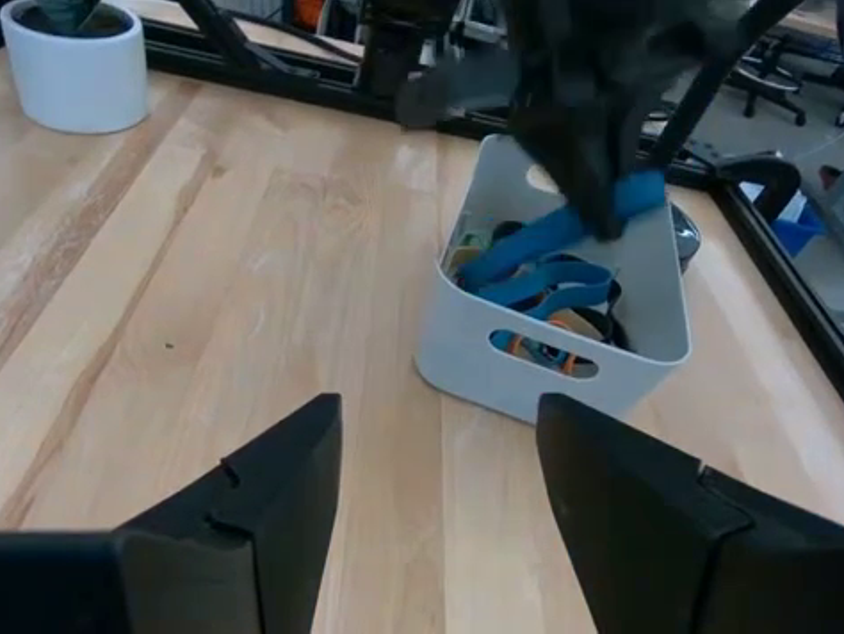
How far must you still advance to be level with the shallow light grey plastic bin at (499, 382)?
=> 7.5in.
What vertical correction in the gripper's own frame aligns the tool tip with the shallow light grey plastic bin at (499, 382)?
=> 3.5in down.
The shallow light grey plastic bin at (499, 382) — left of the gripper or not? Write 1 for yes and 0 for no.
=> 0
